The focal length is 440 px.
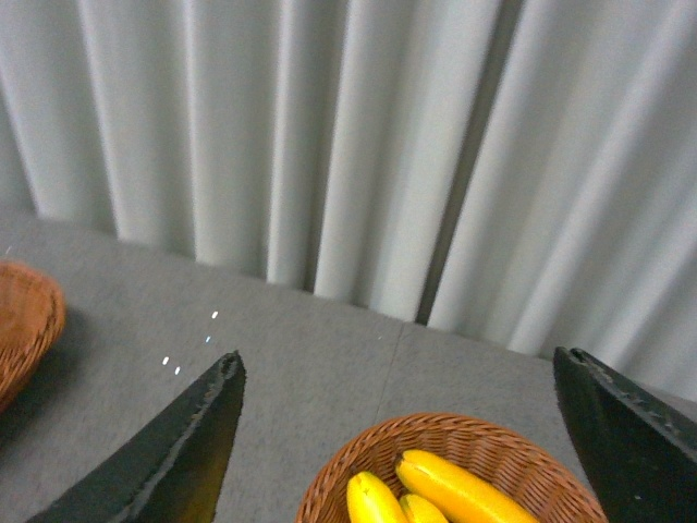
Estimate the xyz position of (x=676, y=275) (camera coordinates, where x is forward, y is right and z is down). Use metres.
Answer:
(0.484, 0.369, 0.009)

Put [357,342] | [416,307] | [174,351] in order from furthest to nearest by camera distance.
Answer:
[416,307] > [357,342] > [174,351]

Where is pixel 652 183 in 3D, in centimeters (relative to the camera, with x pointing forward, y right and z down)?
(47.5, 33.6, -9.2)

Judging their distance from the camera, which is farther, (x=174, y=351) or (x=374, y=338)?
(x=374, y=338)

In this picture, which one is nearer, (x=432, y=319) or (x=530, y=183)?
(x=530, y=183)

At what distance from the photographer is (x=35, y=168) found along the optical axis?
2.137 ft

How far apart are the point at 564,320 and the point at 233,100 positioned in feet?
1.72

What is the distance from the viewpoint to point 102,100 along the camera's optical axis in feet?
1.86

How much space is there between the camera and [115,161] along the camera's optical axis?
616 mm

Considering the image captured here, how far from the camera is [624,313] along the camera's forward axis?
54.3cm

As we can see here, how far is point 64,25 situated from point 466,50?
50.9cm

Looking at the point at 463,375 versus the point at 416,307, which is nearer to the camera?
the point at 463,375

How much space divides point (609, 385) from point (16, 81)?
755mm

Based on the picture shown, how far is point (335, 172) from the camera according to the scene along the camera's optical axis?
538 mm

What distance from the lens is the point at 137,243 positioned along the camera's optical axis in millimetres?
694

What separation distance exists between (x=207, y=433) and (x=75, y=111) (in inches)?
27.45

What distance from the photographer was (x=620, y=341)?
55.4 cm

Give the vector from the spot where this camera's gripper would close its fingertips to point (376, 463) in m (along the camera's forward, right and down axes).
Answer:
(0.271, 0.016, 0.147)

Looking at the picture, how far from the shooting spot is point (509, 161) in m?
0.48

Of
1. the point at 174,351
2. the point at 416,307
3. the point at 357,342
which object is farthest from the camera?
the point at 416,307

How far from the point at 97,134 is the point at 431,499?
2.141 feet

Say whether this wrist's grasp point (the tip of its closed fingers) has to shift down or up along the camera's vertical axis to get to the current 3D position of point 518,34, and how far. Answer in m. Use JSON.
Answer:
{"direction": "up", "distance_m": 0.249}

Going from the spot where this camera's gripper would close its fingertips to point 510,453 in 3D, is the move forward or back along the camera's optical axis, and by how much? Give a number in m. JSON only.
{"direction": "forward", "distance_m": 0.281}

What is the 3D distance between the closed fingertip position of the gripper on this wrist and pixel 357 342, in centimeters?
46.8

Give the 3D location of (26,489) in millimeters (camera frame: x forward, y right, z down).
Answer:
(362, -271, 188)

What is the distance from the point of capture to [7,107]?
2.082 ft

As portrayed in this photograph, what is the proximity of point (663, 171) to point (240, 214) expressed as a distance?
1.743 feet
